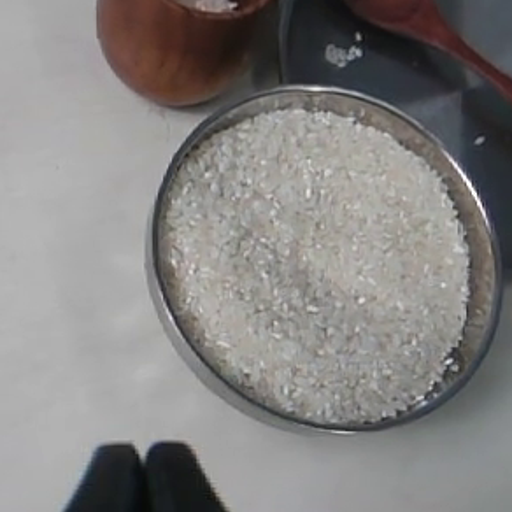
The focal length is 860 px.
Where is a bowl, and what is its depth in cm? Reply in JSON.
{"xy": [316, 99], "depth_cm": 35.1}
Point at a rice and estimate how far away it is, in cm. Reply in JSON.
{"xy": [312, 244], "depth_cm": 34.1}
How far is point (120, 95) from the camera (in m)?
0.40
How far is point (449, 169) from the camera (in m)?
0.35
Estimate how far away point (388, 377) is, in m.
0.32
